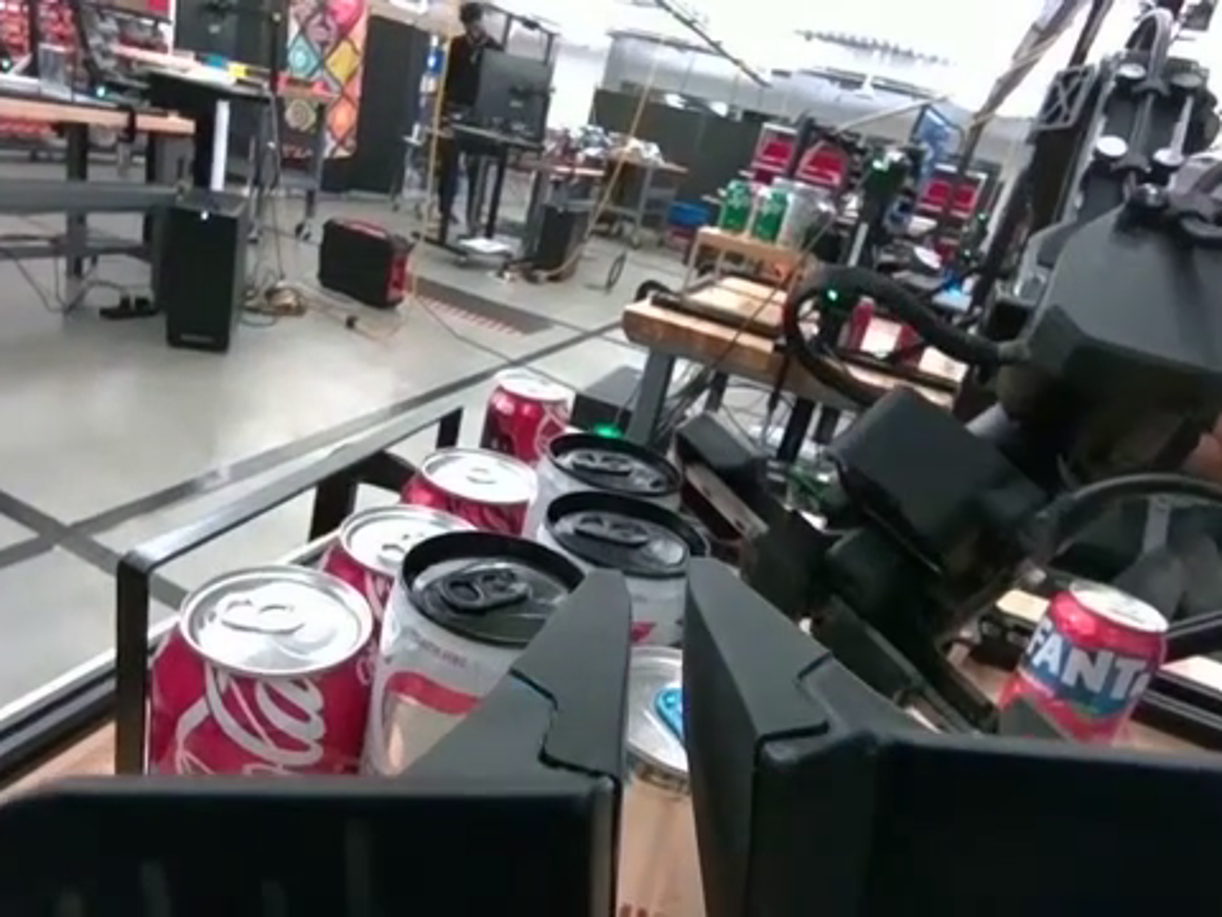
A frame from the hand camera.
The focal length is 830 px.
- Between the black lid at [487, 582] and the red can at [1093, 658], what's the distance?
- 44.7 cm
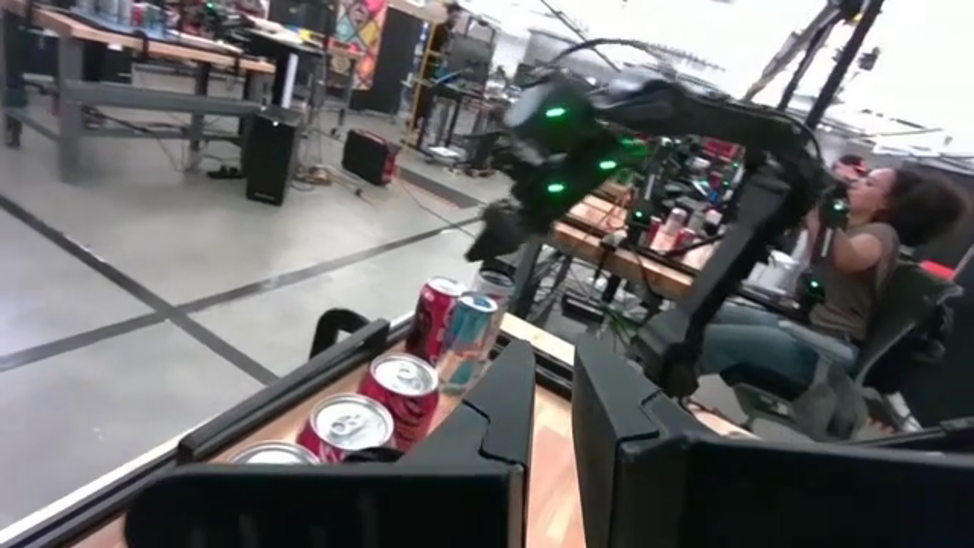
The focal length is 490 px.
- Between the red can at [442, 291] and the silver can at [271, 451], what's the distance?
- 39.5 cm
